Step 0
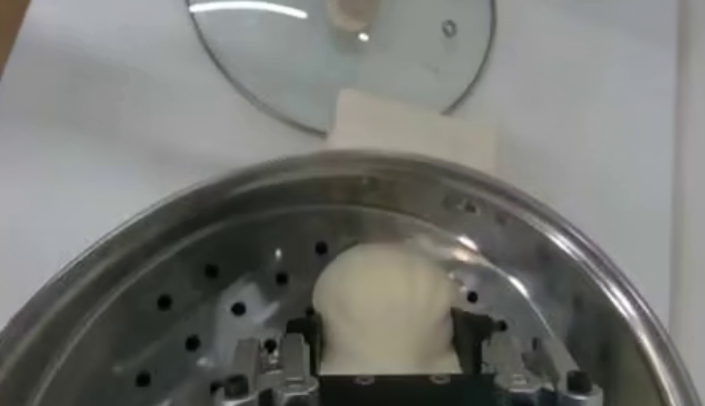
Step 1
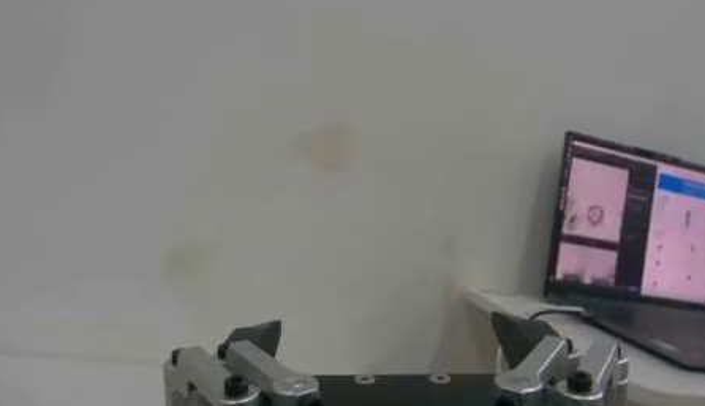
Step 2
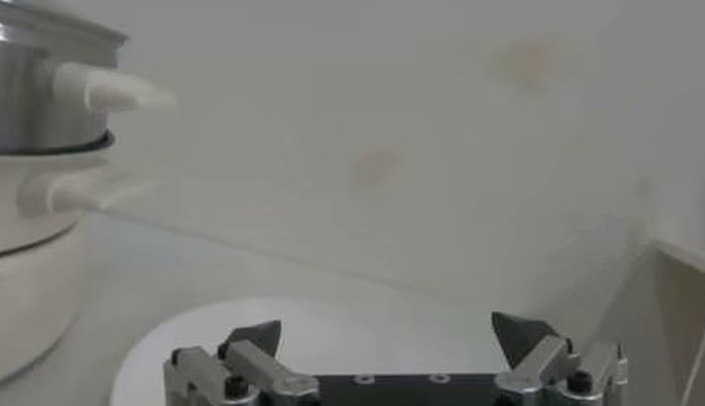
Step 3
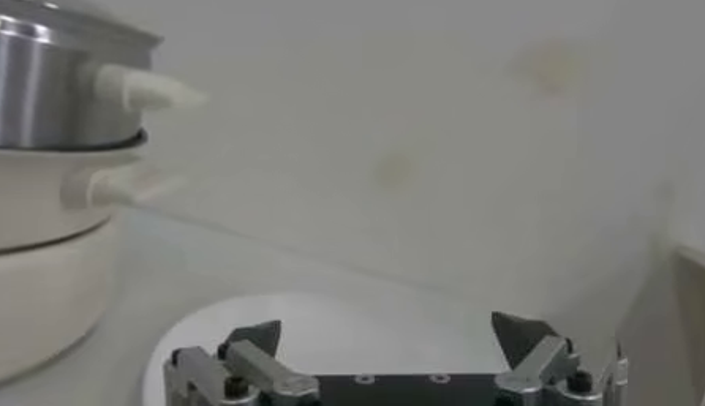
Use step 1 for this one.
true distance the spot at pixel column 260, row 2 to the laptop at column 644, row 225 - 0.670 meters
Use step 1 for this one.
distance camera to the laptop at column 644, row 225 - 0.817 meters
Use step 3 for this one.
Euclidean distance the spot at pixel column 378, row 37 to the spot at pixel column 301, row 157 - 0.176 meters
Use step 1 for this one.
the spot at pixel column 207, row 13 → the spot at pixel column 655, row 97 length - 0.721 meters
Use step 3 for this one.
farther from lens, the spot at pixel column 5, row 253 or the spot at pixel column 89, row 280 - the spot at pixel column 89, row 280
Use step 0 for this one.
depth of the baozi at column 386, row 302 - 0.226 meters
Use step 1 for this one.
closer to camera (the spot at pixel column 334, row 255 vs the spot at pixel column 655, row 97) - the spot at pixel column 334, row 255
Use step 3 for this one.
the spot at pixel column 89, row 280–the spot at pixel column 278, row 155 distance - 0.352 meters
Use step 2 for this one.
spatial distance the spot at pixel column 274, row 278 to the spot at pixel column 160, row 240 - 0.144 meters
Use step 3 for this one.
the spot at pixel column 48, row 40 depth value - 0.261 meters
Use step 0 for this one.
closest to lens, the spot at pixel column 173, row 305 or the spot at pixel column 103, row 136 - the spot at pixel column 173, row 305
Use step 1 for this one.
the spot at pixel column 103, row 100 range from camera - 0.629 meters
